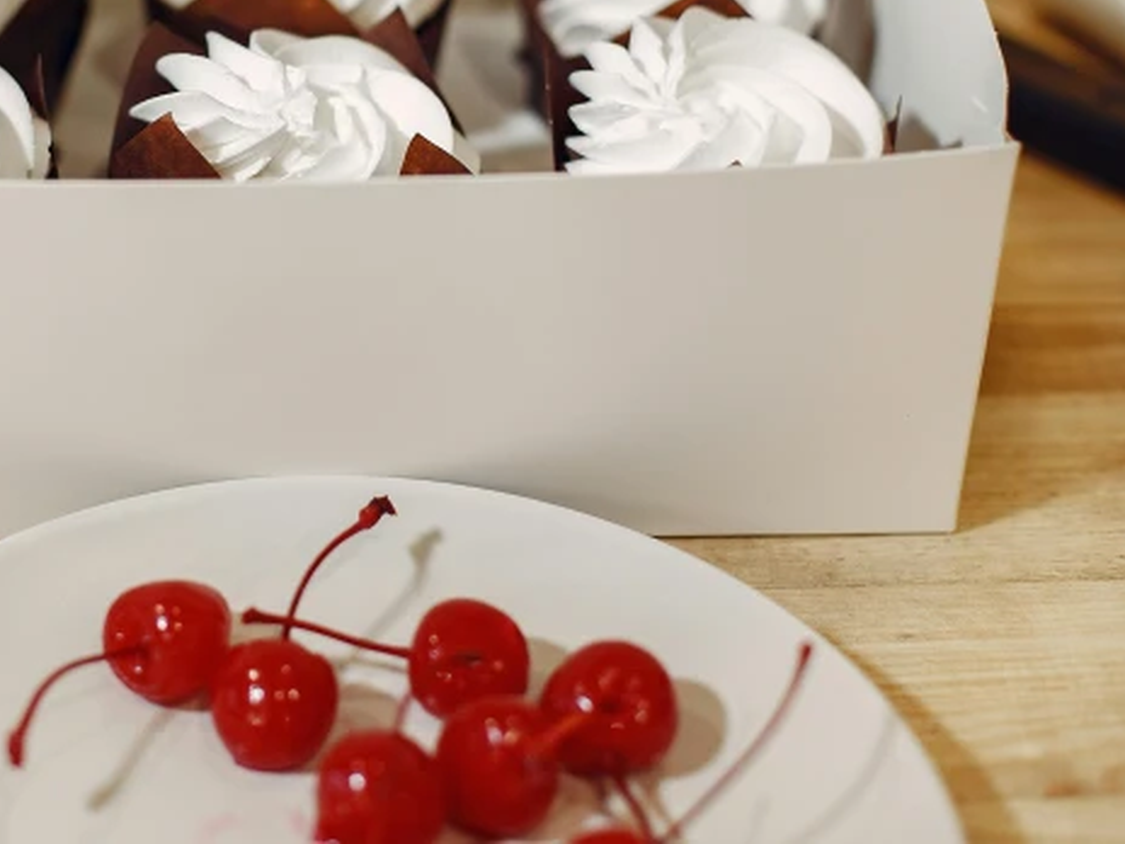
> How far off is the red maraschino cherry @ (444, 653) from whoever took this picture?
48.1 cm.
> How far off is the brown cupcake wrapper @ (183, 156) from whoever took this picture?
53.1 cm.
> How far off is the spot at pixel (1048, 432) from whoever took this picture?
56.9 cm.
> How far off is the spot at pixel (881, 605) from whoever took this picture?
52.2 cm.
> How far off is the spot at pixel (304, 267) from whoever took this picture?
49.7 cm.
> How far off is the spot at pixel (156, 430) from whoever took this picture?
51.6 cm.
